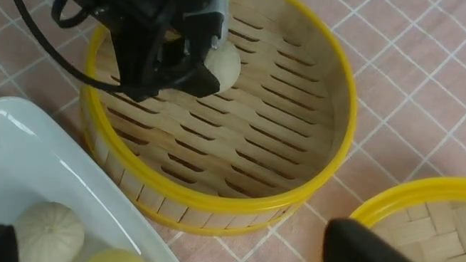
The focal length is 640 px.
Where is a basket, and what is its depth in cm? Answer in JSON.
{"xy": [218, 159], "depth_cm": 53.0}
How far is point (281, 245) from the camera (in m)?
0.53
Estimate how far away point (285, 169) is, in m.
0.53
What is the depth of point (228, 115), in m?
0.55
